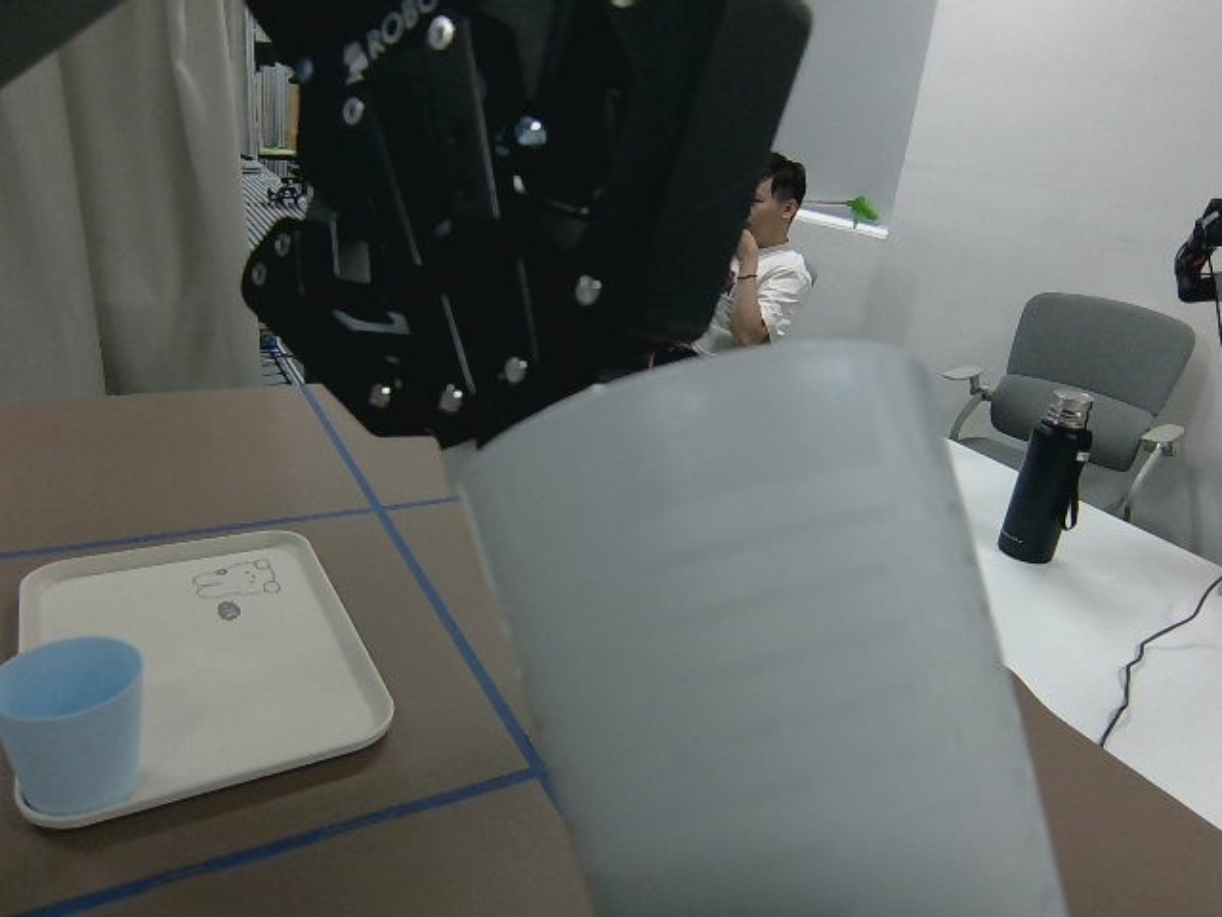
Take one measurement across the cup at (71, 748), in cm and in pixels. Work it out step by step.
Actual size ≈ 10.1 cm
Edges: (71, 639), (71, 814)
Size in pixels = 814 − 639 = 175 px
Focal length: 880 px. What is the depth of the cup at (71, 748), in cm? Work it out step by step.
Depth = focal length × actual size / size in pixels = 880 × 10.1 / 175 = 50.8 cm
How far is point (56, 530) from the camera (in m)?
0.798
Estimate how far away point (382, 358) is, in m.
0.187
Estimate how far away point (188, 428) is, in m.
1.045
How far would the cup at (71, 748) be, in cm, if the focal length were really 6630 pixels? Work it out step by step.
Depth = focal length × actual size / size in pixels = 6630 × 10.1 / 175 = 382.6 cm
